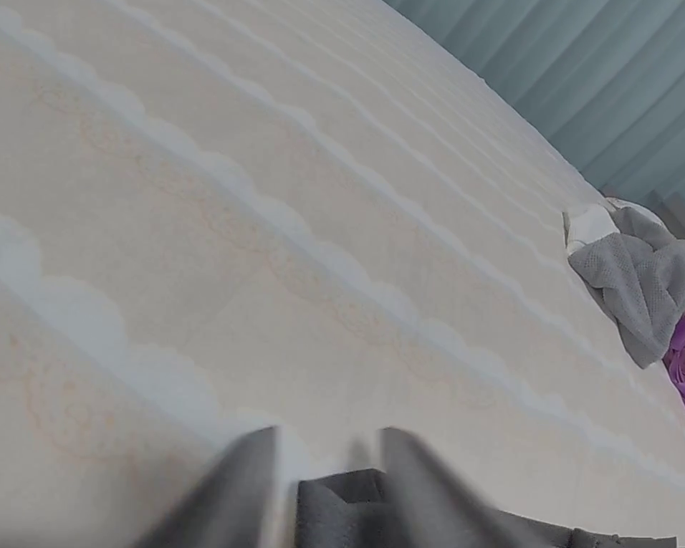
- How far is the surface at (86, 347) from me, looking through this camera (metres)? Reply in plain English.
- The distance from the camera to the surface at (86, 347) is 0.077 m.
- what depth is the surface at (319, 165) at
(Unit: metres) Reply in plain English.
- The camera sees the surface at (319, 165) at a depth of 0.175 m.
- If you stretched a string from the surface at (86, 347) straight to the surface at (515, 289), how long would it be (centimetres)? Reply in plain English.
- As the crow flies, the surface at (86, 347) to the surface at (515, 289) is 22.4 cm.
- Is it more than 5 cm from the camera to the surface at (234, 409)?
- Yes
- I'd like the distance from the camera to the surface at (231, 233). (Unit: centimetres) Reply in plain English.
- Measured from the camera, the surface at (231, 233) is 12.2 cm away.
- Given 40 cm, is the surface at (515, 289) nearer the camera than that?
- Yes
